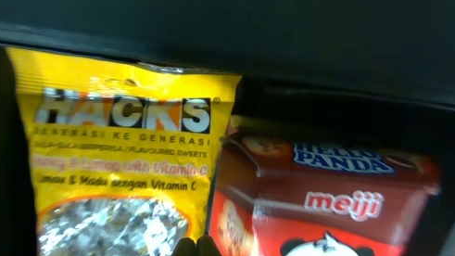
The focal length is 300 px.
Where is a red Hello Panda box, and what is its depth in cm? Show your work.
Location: (318, 203)
Endpoints: (210, 220), (405, 242)
Size in pixels = √((405 − 210)² + (242 − 220)²) = 196 px
True size ≈ 6.8 cm
Distance = focal length × true size / size in pixels = 300 × 6.8 / 196 = 10.4 cm
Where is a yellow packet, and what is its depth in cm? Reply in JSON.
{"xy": [124, 121], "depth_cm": 15.1}
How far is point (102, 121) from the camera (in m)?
0.150
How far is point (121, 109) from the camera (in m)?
0.152
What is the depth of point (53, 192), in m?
0.148
